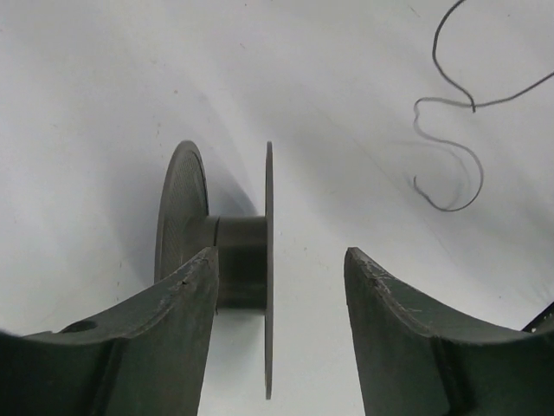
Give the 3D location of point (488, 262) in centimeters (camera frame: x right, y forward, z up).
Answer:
(24.1, 41.5, -6.1)

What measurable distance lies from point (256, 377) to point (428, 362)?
0.351 metres

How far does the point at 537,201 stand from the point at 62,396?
517 millimetres

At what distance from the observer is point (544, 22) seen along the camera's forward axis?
1.657 feet

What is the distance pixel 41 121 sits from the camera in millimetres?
441

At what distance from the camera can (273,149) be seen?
0.442m

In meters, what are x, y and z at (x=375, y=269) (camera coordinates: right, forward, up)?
(0.030, 0.114, -0.019)

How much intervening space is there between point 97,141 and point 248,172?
180 millimetres

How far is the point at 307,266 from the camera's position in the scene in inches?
16.03

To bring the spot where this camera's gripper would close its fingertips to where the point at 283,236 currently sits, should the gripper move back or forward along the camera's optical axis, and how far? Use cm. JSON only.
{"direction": "forward", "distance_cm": 26.6}

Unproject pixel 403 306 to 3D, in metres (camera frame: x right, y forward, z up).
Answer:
(0.030, 0.086, -0.023)

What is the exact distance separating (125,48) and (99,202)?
0.659ft

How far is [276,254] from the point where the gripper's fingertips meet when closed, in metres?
0.262

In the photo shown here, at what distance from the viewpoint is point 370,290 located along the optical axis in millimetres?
100

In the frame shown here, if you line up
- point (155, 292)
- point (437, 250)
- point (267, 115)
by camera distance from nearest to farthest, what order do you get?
point (155, 292)
point (437, 250)
point (267, 115)

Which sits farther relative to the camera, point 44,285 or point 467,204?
point 467,204

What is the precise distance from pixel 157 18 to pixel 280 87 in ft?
0.613

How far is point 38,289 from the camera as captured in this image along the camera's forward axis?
0.391 m

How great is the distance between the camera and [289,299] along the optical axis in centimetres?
39.8

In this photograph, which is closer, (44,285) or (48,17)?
(44,285)

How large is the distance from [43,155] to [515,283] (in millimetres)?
555

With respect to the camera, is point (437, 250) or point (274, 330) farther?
point (437, 250)

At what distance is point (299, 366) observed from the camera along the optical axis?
0.381 m

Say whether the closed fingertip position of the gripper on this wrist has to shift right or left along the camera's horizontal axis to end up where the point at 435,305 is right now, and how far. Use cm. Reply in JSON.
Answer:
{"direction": "right", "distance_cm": 3.5}

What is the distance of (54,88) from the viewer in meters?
0.453

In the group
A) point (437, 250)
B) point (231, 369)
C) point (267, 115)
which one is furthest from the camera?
point (267, 115)

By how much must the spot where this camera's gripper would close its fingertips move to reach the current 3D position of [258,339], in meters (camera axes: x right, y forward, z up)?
(-0.021, 0.237, -0.117)
